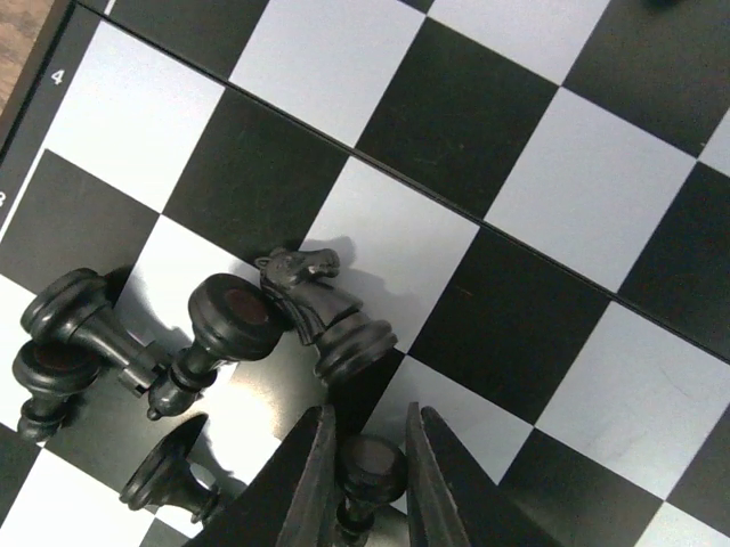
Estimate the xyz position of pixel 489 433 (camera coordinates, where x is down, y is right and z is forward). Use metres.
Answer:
(0.035, 0.028, 0.096)

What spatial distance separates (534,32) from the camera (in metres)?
0.091

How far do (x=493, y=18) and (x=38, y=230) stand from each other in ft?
0.368

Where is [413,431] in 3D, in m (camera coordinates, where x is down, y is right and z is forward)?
(0.029, 0.009, 0.083)

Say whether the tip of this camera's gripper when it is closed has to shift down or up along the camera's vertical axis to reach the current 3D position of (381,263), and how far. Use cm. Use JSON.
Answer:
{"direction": "up", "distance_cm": 3.6}

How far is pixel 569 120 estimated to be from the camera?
92 mm

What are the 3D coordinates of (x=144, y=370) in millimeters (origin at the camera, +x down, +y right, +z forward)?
(20, -45, 92)

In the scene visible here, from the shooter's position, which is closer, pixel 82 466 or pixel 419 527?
pixel 419 527

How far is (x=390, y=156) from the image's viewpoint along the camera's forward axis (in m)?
0.095

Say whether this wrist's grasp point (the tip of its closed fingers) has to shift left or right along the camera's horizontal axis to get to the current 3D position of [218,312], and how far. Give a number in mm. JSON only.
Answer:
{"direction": "left", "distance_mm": 28}

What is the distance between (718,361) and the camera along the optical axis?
92 millimetres

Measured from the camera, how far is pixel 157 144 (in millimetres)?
99

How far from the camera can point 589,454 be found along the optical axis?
9.5 cm

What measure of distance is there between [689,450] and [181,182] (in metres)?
0.124

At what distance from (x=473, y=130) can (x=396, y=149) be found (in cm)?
1.7

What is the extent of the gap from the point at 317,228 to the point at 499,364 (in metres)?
0.049

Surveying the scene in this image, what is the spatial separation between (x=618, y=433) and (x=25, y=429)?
0.425 ft

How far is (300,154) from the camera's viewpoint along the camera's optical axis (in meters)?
0.097

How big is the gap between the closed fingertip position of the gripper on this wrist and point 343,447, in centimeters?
0.6

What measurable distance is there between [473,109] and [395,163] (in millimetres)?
20

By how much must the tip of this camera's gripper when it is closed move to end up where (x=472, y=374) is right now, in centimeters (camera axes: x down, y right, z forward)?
(-1.3, 2.2, 0.1)

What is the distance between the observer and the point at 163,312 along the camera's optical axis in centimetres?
10.1

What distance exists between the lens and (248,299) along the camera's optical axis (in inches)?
3.51
